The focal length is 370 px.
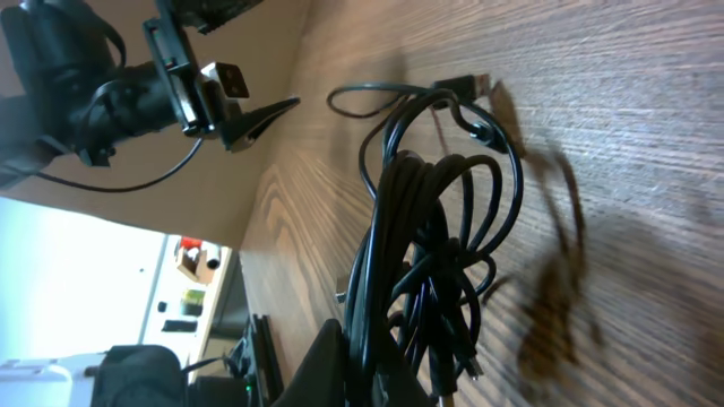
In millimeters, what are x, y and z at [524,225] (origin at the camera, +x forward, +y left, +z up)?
(161, -73, -10)

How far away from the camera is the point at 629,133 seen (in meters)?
0.129

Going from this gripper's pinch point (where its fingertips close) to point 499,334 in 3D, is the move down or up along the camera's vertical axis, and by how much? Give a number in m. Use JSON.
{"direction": "down", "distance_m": 0.022}

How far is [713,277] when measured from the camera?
0.329ft

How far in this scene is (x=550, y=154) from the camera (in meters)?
0.158

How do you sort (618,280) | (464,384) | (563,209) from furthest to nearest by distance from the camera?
(464,384)
(563,209)
(618,280)

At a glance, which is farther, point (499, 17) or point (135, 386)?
point (135, 386)

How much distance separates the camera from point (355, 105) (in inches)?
15.42

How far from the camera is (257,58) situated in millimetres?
791

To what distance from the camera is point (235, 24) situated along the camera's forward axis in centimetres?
76.1

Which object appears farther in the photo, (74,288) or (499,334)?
(74,288)

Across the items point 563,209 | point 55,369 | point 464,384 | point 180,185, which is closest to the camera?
point 563,209

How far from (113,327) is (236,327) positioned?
2.375 ft

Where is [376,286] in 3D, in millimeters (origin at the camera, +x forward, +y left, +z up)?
(84, -4, -19)

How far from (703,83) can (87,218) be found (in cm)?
251.3

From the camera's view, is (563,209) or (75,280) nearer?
(563,209)

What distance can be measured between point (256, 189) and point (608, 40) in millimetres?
794

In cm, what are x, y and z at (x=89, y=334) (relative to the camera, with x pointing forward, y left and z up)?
(212.8, 157.4, -77.1)

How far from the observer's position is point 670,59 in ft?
0.404

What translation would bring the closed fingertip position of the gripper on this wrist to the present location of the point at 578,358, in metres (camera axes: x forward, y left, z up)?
(0.032, -0.077, -0.020)

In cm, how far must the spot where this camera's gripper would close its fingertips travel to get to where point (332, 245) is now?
26.6

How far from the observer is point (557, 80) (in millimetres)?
163

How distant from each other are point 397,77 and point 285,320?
0.988 ft

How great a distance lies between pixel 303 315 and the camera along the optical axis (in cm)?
38.3

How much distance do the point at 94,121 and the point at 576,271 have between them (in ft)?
1.203

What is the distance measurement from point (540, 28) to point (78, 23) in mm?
368

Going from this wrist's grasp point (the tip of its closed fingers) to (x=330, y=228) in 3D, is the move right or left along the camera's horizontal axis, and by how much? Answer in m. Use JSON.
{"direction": "left", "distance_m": 0.028}
